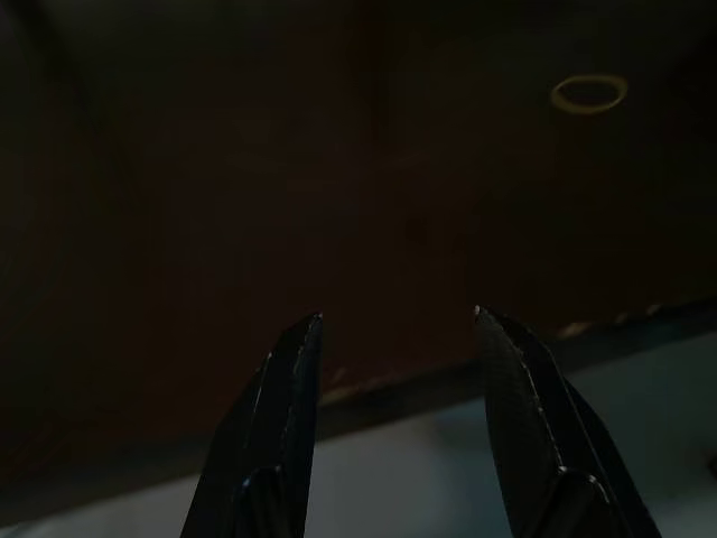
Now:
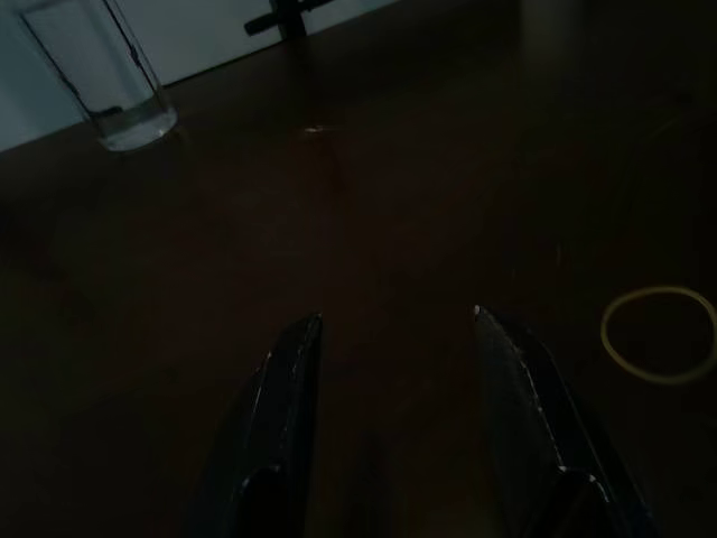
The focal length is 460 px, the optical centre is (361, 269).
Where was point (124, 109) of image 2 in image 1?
out of view
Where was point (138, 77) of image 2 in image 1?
out of view
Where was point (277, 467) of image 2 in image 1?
on the gripper
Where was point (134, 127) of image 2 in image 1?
out of view
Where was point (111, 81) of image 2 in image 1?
out of view
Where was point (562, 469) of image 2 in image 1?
on the gripper
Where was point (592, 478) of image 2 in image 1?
on the gripper
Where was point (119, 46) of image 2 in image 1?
out of view
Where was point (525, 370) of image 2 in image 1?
on the gripper
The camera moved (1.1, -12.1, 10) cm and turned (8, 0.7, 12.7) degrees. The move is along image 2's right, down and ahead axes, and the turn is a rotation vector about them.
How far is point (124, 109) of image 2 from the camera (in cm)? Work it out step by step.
Match in image 1: out of view, so can't triangulate
Depth by eye ~ 37.7 cm
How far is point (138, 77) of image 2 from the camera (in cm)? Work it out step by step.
Match in image 1: out of view, so can't triangulate
Depth by eye ~ 38.0 cm
